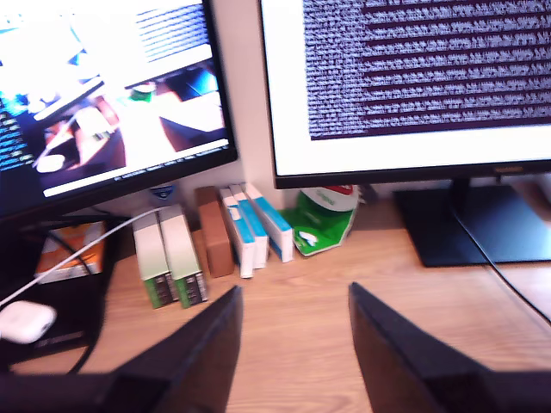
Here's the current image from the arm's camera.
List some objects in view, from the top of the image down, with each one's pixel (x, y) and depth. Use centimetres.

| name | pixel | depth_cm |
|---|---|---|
| black computer monitor | [373, 91] | 42.1 |
| black computer monitor | [98, 103] | 40.7 |
| green plastic bag | [322, 218] | 58.1 |
| blue and white box | [254, 224] | 52.5 |
| blue and white box | [280, 232] | 50.8 |
| blue and white box | [243, 240] | 49.5 |
| green and white box | [182, 259] | 47.5 |
| brown box | [220, 261] | 50.4 |
| green and white box | [155, 273] | 45.7 |
| black cable | [86, 354] | 42.3 |

